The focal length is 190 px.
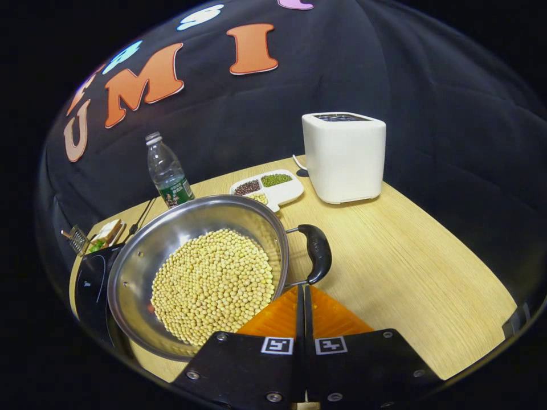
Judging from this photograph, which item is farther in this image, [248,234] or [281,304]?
[248,234]

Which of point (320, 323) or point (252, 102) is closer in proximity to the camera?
point (320, 323)

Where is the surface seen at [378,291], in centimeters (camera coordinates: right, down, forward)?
(11.0, 10.8, 15.4)

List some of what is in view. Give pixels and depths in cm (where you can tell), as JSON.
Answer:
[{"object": "bottle", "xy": [168, 171], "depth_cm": 27.1}, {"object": "wooden table", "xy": [409, 267], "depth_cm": 16.4}, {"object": "white toaster", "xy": [343, 156], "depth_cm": 23.9}, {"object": "steel pot", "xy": [198, 273], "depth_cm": 21.9}, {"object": "black cooktop", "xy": [92, 285]}]

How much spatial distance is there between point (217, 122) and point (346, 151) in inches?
18.54

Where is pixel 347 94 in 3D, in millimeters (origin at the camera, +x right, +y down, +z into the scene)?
(244, -453, 502)

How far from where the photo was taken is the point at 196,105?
0.48m

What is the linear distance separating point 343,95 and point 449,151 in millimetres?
426

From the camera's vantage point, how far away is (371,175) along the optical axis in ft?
0.82

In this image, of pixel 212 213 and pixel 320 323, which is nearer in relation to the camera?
pixel 320 323

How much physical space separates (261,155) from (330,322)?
0.61m

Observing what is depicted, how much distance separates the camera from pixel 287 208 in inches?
12.98

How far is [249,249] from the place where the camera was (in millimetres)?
238

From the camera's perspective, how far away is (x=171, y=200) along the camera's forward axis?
11.44 inches

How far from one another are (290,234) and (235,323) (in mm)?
165

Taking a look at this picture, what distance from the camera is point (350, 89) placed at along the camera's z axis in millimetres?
487

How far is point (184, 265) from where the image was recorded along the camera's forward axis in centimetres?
23.4

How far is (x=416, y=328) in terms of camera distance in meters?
0.10
